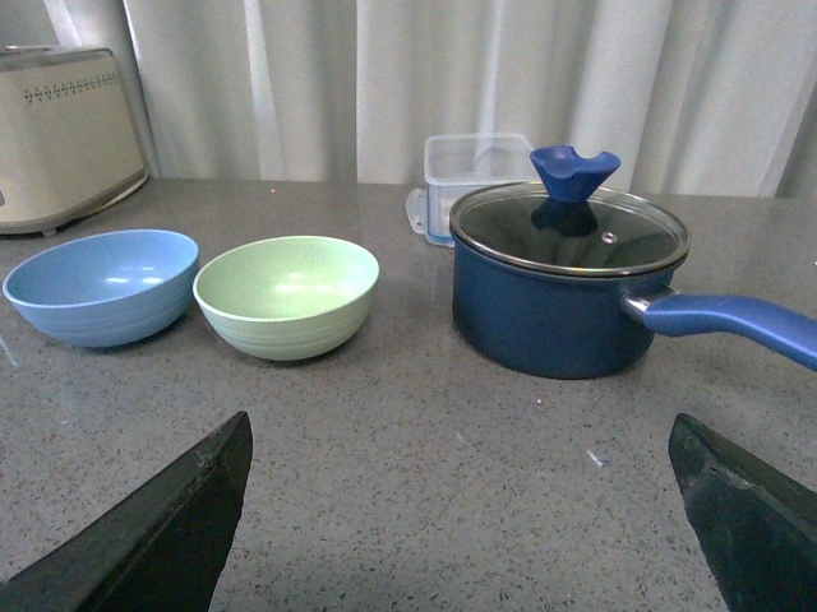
Ignoring sideways offset, the green bowl at pixel [287, 298] is ahead of the fingertips along the gripper's axis by 29.8 cm.
Taken left-right from the claw, the blue bowl at pixel [104, 290] is located 27.1 cm to the left.
Horizontally, the green bowl at pixel [287, 298] is offset from the gripper to the left.
The forward distance from the fingertips along the gripper's pointing direction to the blue bowl at pixel [104, 290] is 30.8 cm.
